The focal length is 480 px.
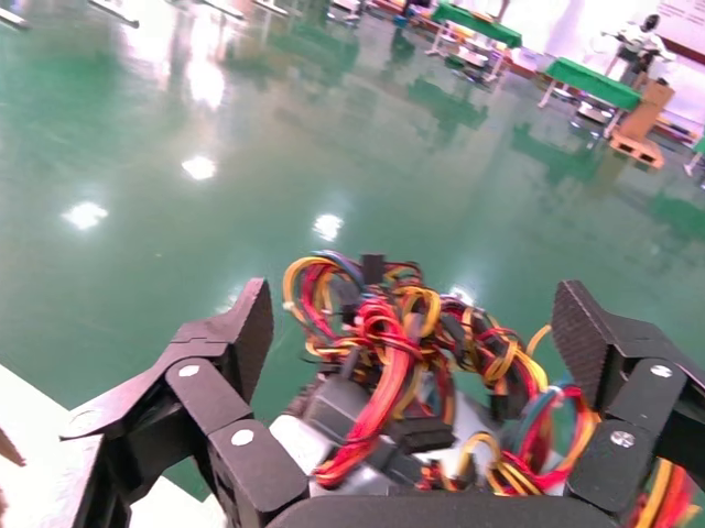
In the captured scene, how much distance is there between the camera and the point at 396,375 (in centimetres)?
27.9

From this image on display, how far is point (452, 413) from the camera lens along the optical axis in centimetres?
35.0

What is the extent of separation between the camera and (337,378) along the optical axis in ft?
1.102

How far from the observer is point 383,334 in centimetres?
29.8

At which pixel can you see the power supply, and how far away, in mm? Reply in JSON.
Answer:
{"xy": [396, 425], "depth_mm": 278}

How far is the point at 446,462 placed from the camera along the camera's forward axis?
11.32 inches

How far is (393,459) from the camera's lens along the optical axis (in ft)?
0.933

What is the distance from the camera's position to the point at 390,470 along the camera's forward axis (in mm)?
287

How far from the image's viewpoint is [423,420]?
29.1 centimetres
